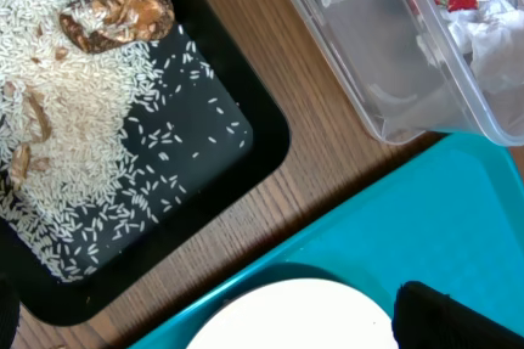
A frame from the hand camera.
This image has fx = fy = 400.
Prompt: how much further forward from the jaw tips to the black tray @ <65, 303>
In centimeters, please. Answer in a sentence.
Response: Measured along the approach axis, the fingertips are short of the black tray @ <65, 303> by 10.6 centimeters.

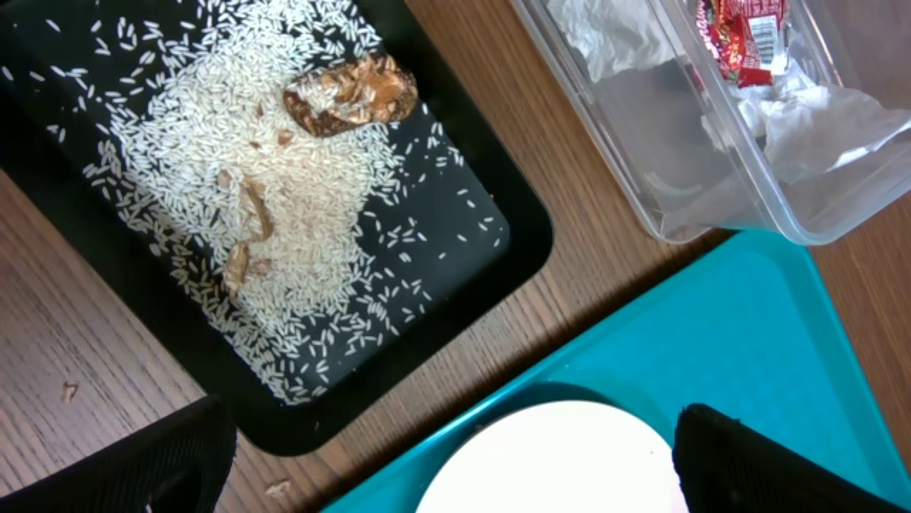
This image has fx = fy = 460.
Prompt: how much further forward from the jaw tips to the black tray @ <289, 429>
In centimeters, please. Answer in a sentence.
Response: Measured along the approach axis, the fingertips are short of the black tray @ <289, 429> by 10.6 centimeters.

